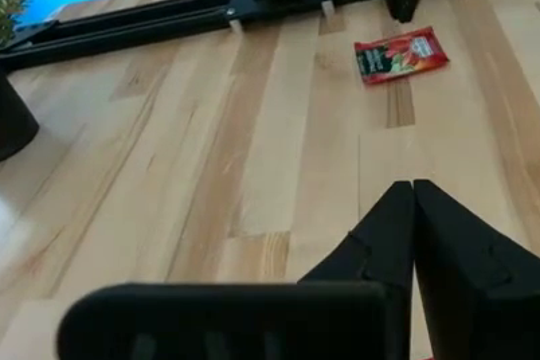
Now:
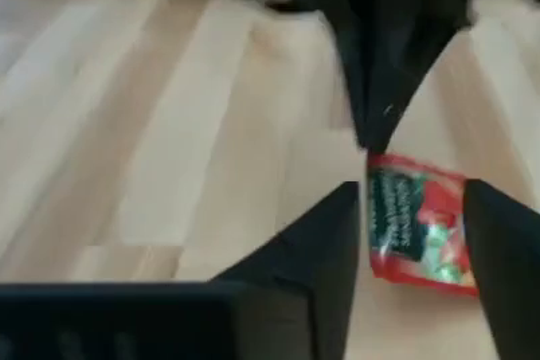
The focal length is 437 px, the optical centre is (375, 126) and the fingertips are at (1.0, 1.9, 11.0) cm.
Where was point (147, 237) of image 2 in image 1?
[264, 227]
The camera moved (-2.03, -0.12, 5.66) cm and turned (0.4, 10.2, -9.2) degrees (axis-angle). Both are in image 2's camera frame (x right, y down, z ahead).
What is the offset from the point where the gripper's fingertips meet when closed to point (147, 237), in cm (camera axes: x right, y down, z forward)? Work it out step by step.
In image 1: (264, 227)
Lens distortion: small
With the camera's turn undone = (264, 227) rotated by (-0.4, -10.2, 9.2) degrees = (160, 210)
Parallax in y = 210 - 237 = -27 px
Pixels from centre = 210 - 126 = 84 px
Depth = (focal length · move down - pixels from centre · move ahead) / parallax = (437 · (-0.12) - 84 · 5.66) / (-27) = (-52.44 - 475.44) / (-27) = -527.88 / (-27) = 19.6 cm
Right of the camera = (x - centre x) · depth / focal length = (147 - 375) · 19.6 / 437 = -10.2 cm
Down from the camera = (y - centre y) · depth / focal length = (237 - 126) · 19.6 / 437 = 5.0 cm
From the fingertips = (right, down, depth) - fingertips = (-10.2, 5.0, 19.6) - (1.0, 1.9, 11.0) = (-11.2, 3.1, 8.6) cm
Between the fingers? no
